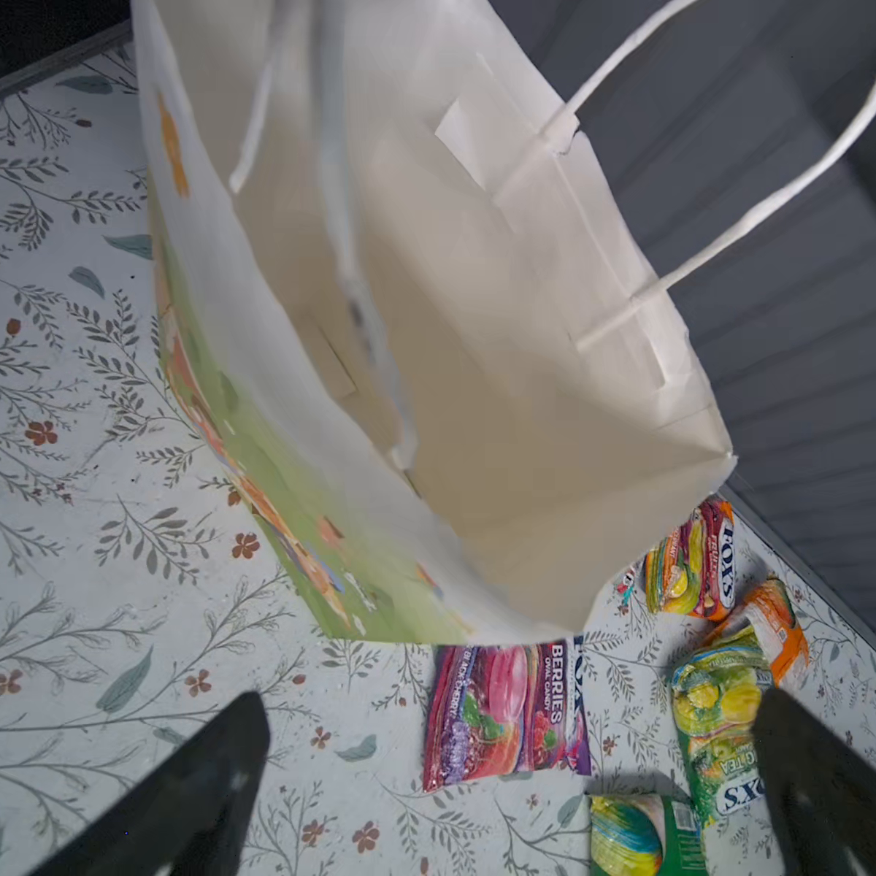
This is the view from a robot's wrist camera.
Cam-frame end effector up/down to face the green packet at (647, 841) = Down
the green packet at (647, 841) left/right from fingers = 11.5 centimeters right
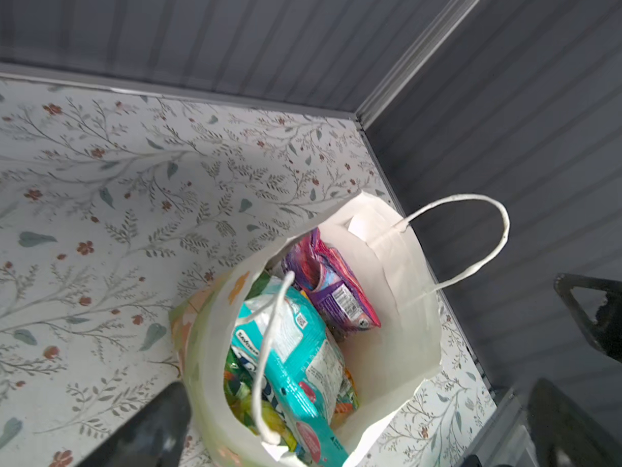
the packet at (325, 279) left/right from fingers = 3.0 centimeters left
